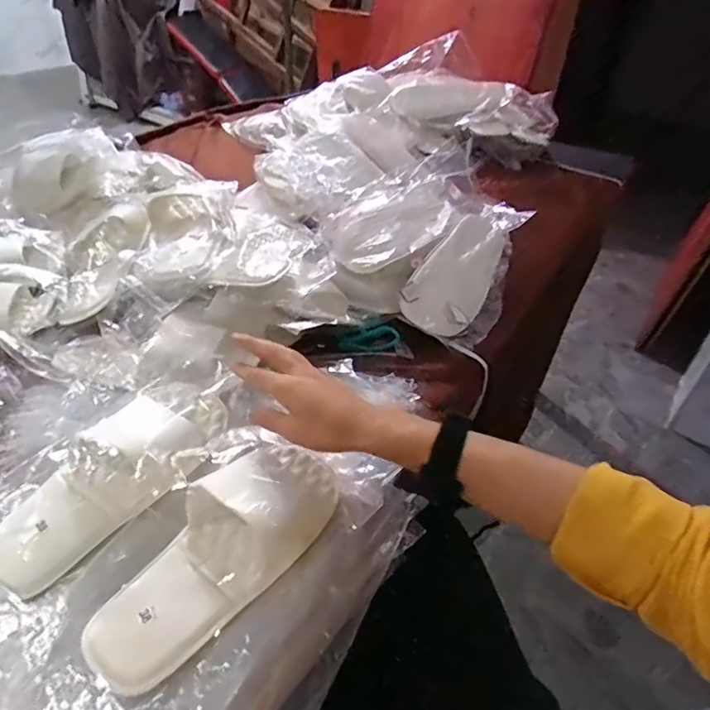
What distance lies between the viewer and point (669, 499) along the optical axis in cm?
34.8

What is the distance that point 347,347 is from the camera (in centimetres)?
64.3

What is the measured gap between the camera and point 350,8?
2.378m

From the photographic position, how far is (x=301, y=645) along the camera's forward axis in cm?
39.4

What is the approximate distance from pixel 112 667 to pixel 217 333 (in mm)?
338

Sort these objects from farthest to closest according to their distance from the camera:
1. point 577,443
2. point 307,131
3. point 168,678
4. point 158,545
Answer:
point 577,443, point 307,131, point 158,545, point 168,678

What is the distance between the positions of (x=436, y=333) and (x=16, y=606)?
1.616 feet

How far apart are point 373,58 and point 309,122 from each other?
162.7cm

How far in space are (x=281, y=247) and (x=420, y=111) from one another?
2.214 ft

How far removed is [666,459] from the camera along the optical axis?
5.580ft

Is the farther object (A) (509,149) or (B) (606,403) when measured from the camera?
(B) (606,403)

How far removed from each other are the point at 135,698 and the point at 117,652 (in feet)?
0.119

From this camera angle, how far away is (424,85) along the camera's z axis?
115.3 cm

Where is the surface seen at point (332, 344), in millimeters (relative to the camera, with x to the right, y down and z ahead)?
(-28, -13, 636)

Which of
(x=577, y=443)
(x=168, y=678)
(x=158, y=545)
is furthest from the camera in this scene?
(x=577, y=443)

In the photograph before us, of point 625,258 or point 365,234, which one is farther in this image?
point 625,258

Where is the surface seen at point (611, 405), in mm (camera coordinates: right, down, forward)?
(915, 179, 1832)

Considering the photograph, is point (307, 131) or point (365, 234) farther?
point (307, 131)

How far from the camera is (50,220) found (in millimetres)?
723

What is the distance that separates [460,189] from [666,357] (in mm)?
1921

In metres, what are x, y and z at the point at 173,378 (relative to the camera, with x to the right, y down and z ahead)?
(-0.184, 0.024, 0.521)

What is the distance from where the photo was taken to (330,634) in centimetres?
41.0

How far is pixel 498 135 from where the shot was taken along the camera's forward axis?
3.615ft
